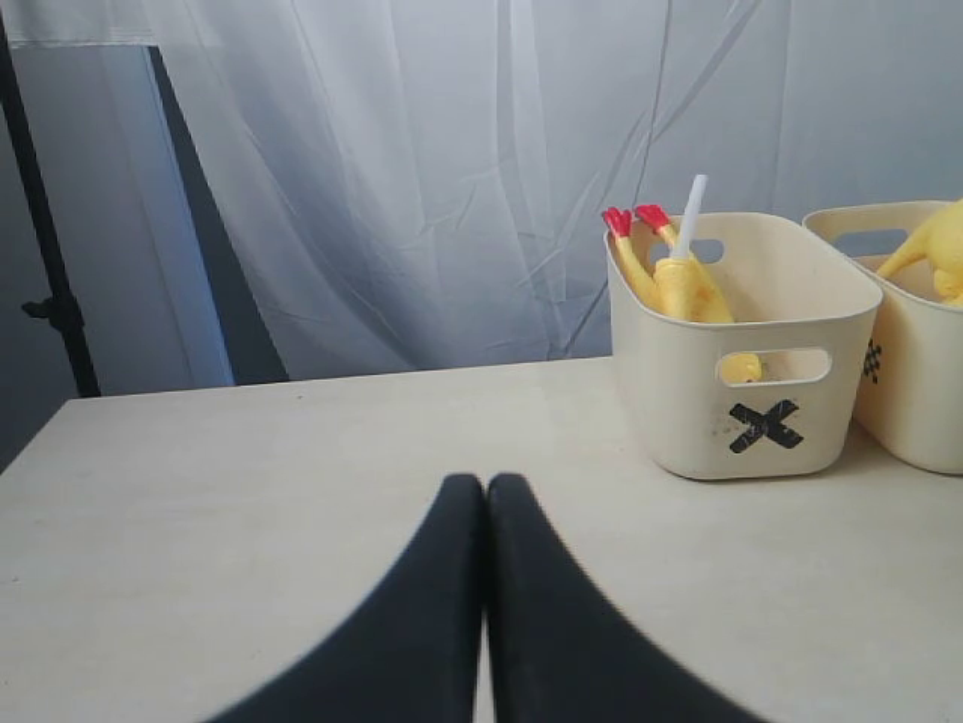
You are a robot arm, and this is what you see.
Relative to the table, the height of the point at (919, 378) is 83 mm.
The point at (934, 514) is 0 mm above the table.
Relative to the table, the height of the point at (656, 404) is 64 mm.
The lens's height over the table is 377 mm.
